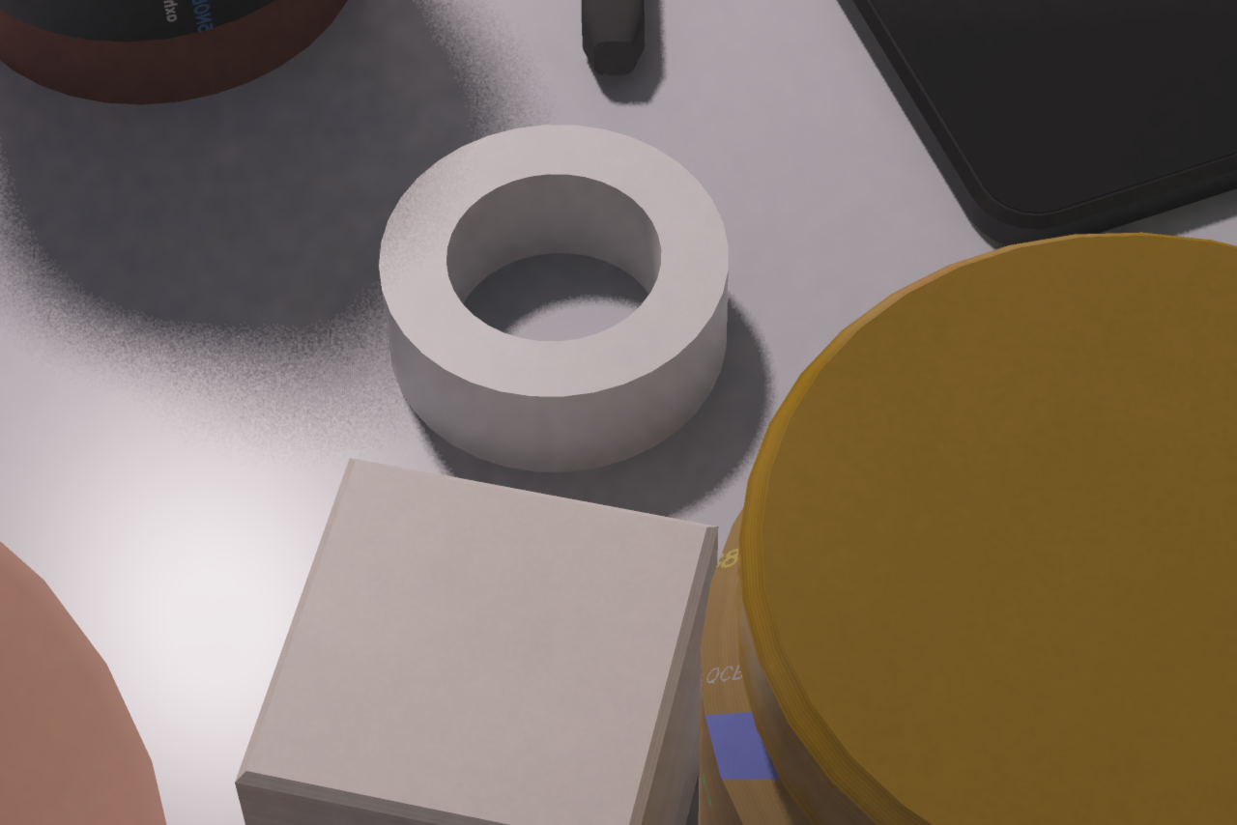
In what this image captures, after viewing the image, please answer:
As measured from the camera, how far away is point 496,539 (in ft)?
1.197

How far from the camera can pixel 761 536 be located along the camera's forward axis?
0.250 meters

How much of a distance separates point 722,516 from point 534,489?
2.8 centimetres

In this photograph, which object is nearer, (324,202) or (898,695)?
(898,695)

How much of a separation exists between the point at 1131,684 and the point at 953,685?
1.5 centimetres

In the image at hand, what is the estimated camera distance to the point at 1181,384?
25.9 cm

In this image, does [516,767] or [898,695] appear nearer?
[898,695]

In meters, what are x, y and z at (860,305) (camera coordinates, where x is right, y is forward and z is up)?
(0.037, 0.448, 0.017)

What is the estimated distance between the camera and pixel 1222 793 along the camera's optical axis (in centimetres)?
23.5

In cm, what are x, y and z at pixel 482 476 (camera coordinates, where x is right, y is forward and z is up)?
(-2.0, 43.0, -1.0)

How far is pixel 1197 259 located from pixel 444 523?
0.420 feet

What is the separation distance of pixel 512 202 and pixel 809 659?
209 millimetres

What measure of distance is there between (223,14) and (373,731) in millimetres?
156

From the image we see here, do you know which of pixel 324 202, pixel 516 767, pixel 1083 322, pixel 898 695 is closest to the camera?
pixel 898 695

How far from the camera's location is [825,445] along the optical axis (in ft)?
0.838

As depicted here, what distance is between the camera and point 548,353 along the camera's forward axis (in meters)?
0.419

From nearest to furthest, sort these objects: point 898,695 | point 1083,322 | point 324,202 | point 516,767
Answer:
point 898,695, point 1083,322, point 516,767, point 324,202

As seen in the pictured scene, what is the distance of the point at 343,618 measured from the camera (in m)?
0.358

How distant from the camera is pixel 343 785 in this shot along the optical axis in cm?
34.5

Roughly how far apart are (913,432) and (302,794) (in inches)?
4.65

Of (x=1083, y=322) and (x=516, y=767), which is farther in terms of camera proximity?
(x=516, y=767)

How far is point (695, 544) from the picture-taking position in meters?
0.364

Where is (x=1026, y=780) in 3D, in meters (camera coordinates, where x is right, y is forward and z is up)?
(0.033, 0.236, -0.030)
